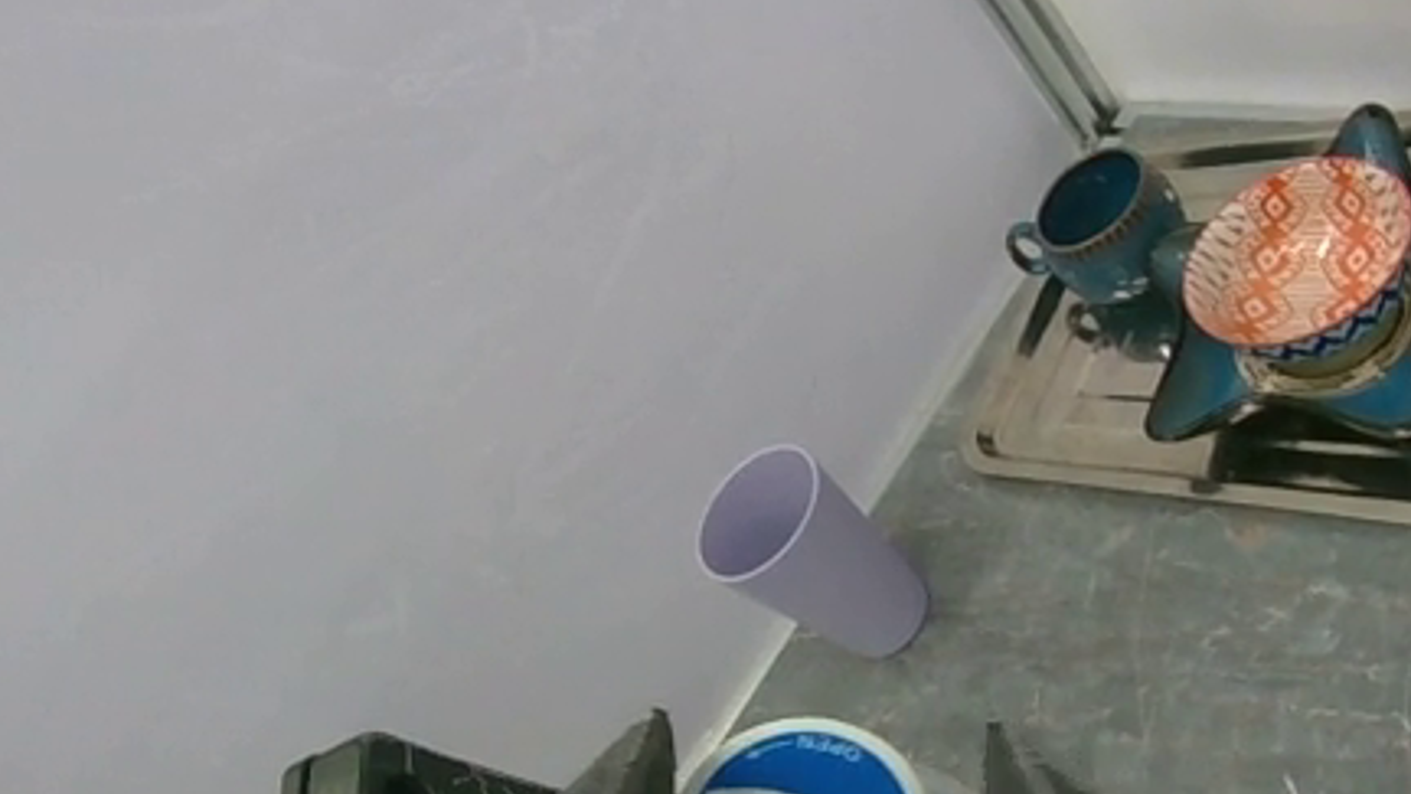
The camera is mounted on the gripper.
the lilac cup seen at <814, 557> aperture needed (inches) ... 3
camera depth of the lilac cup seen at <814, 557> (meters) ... 0.69
